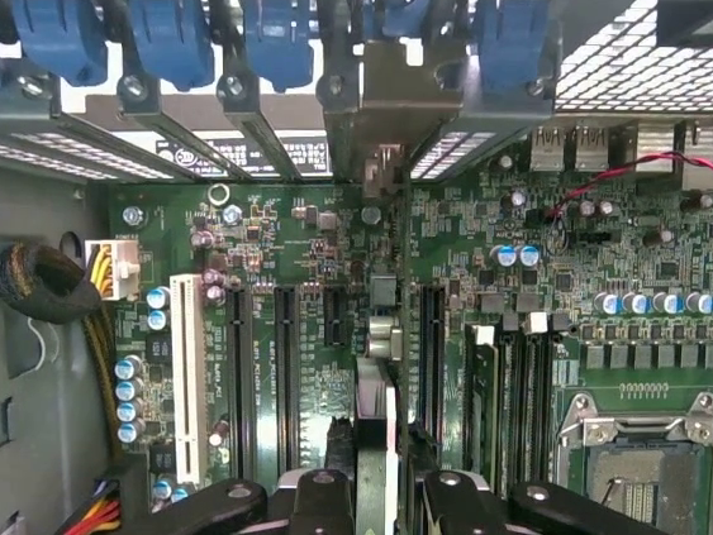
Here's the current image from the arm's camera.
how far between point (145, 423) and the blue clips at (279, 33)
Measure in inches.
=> 7.1 in
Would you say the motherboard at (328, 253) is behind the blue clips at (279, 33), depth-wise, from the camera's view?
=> yes
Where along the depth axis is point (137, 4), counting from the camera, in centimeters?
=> 8.6 cm
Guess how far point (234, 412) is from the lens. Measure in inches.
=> 8.4 in
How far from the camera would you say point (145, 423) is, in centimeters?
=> 21.1 cm
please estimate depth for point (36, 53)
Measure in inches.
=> 3.5 in
